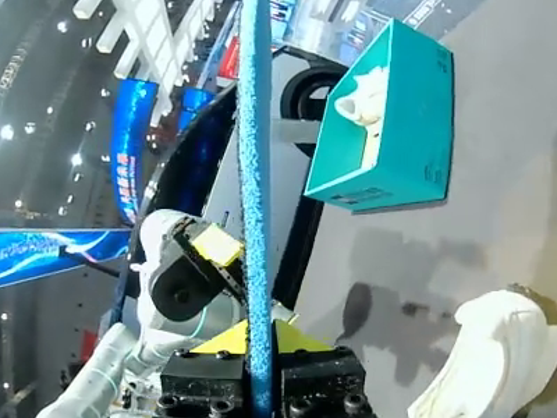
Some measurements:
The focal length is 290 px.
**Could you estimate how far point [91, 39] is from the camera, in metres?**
About 4.210 m.

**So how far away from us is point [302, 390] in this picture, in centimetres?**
About 7.1 cm from the camera.

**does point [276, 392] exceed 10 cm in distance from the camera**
no

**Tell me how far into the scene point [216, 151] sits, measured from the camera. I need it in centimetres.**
Looks like 269.0 cm.

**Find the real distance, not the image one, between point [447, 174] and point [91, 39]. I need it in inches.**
About 249.8 in, straight-line.

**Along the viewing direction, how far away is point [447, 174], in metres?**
Maybe 0.414 m.

